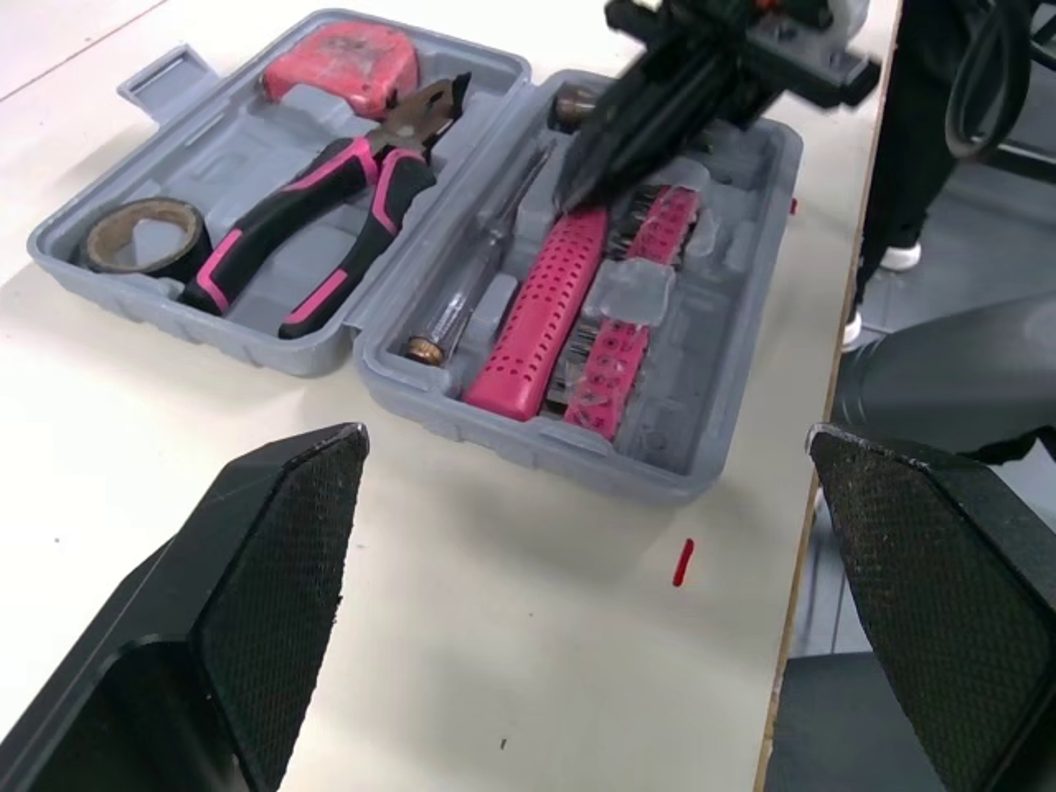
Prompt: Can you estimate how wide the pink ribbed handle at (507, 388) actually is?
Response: 2.1 cm

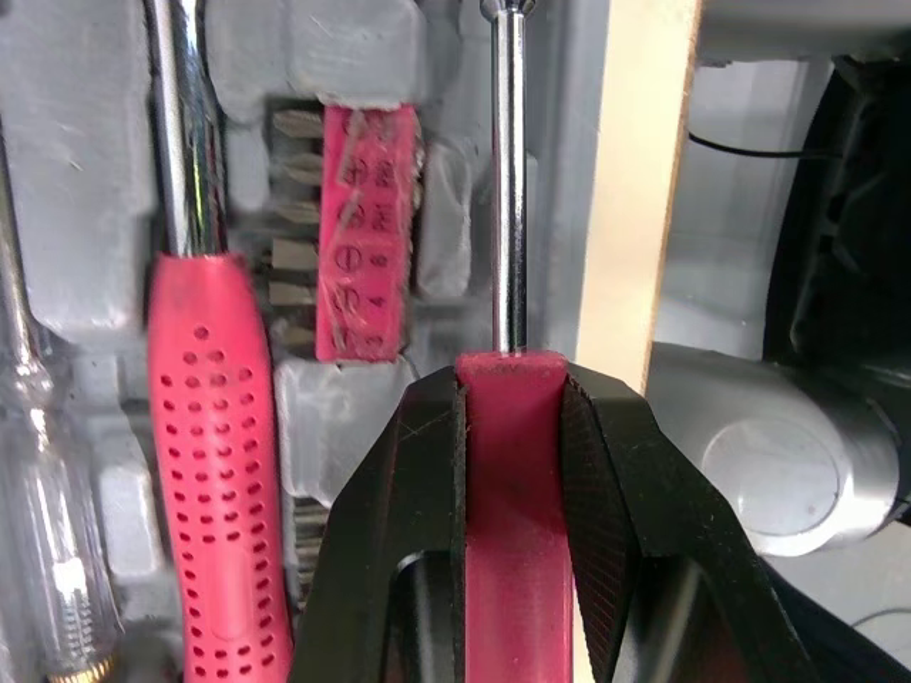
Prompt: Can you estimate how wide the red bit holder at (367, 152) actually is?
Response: 1.6 cm

